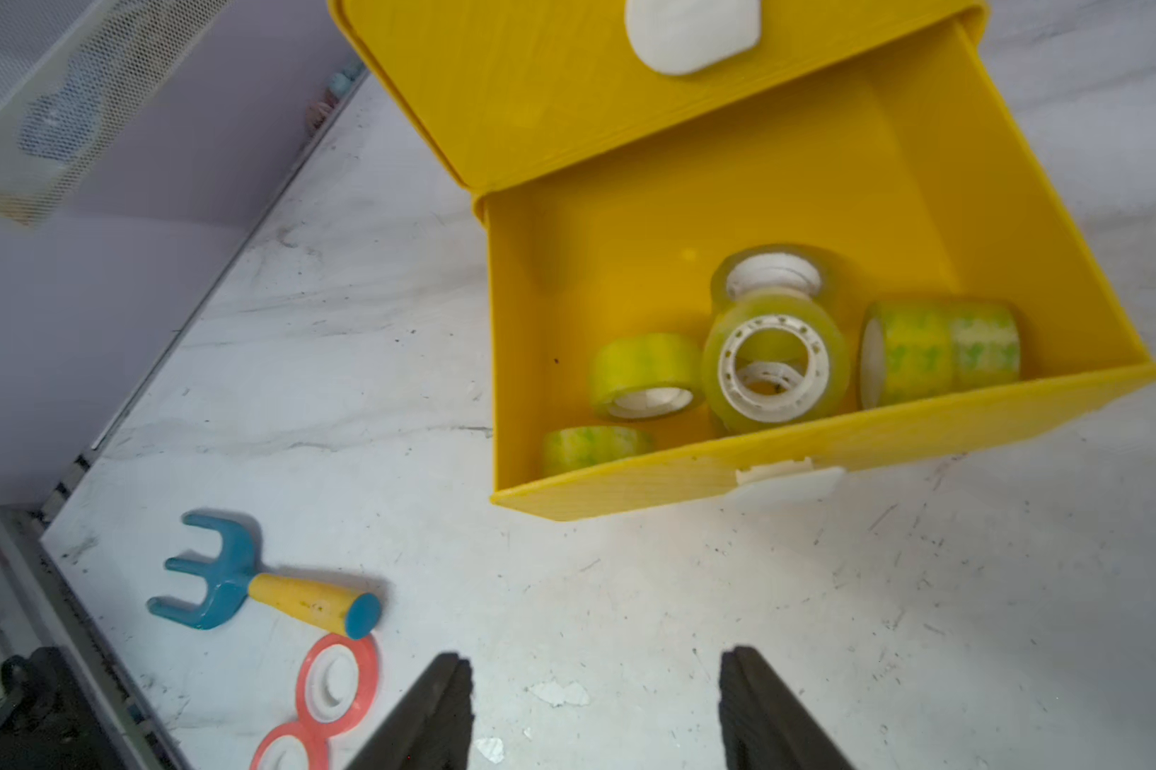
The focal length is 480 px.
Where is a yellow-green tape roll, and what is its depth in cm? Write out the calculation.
Pixel: (644, 371)
Edges: (590, 380), (698, 373)
Apparent span = √((698 − 590)² + (380 − 373)²) = 108 px
Actual span ≈ 4.1 cm
Depth = focal length × actual span ÷ apparent span = 480 × 4.1 ÷ 108 = 18.2 cm
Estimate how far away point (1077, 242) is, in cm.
13.2
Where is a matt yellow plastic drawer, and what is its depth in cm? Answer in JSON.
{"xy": [847, 141], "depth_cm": 22.3}
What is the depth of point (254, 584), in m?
0.325
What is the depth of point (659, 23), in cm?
13.6
